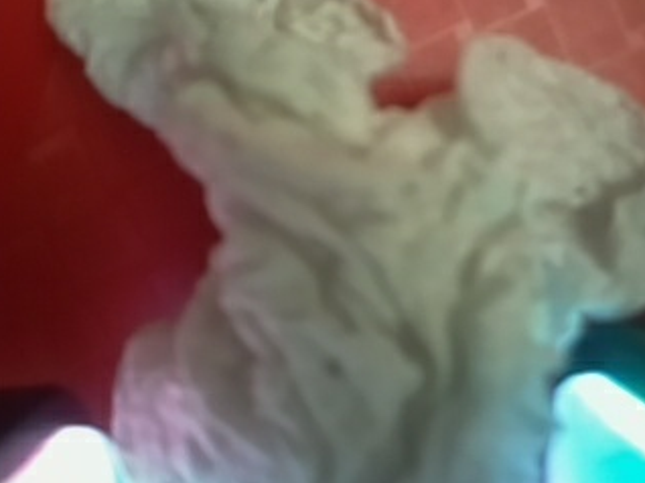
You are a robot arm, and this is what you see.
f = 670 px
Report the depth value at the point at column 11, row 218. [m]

roughly 0.069 m

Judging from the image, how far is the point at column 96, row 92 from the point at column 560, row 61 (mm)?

roughly 48 mm

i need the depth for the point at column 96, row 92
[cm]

roughly 6.7 cm

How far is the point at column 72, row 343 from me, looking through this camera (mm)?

roughly 71 mm

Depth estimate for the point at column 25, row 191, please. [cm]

roughly 6.9 cm

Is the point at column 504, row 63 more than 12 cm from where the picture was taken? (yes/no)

no

